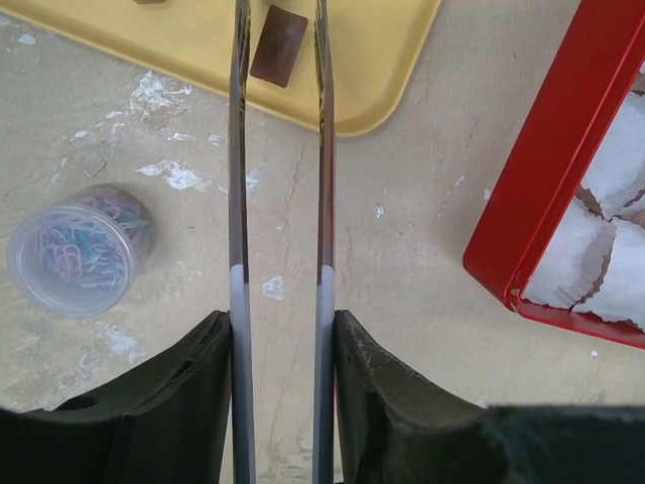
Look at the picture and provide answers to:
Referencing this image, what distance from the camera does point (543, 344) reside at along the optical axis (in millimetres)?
331

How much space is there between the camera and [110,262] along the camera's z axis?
22.0 centimetres

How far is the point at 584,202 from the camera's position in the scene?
27.1cm

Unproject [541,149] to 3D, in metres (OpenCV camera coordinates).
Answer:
(0.124, -0.052, 0.250)

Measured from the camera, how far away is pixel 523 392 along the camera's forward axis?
0.34 m

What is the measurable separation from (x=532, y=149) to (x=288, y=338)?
19.5 cm

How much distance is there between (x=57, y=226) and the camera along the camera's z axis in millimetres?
211

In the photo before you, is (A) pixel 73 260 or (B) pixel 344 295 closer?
(A) pixel 73 260

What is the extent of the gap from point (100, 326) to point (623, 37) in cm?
33.8

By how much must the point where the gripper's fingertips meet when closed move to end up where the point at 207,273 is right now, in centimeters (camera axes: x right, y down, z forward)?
(-6.2, -0.6, 13.0)

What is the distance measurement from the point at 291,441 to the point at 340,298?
0.12 m

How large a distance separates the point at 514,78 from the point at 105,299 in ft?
0.87

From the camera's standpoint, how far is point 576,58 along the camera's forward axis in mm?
243

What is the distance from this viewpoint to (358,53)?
243 millimetres

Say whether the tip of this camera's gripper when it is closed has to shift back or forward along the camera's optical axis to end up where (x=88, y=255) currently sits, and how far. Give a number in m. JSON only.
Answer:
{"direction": "forward", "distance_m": 0.075}

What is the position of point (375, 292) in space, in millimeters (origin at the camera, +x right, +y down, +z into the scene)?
(36, 35, 298)

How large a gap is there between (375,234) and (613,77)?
14.8cm

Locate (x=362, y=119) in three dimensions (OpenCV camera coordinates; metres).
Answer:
(0.023, -0.071, 0.254)

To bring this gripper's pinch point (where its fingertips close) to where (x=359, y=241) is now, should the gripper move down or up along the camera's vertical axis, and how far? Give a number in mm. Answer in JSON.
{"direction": "up", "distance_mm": 27}

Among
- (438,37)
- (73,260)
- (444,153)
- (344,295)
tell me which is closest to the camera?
(73,260)

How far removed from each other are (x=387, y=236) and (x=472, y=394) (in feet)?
0.50

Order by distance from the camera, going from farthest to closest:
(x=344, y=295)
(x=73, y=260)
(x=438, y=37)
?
(x=344, y=295), (x=438, y=37), (x=73, y=260)

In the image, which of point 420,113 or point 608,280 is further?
point 608,280

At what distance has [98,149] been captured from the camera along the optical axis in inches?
9.62

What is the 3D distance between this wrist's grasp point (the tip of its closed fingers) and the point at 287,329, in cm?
15.5

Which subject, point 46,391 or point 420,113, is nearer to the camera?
point 420,113

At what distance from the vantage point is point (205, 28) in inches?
9.05
